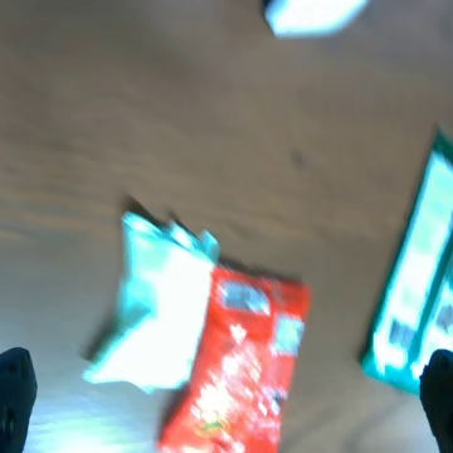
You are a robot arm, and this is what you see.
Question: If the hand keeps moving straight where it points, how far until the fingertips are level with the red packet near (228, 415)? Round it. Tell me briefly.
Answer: 7 in forward.

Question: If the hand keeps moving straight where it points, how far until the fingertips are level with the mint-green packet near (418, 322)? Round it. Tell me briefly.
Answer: 12 in forward.

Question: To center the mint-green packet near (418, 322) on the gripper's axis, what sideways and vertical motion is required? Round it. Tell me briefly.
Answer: You'd move 9 in right and 9 in down.

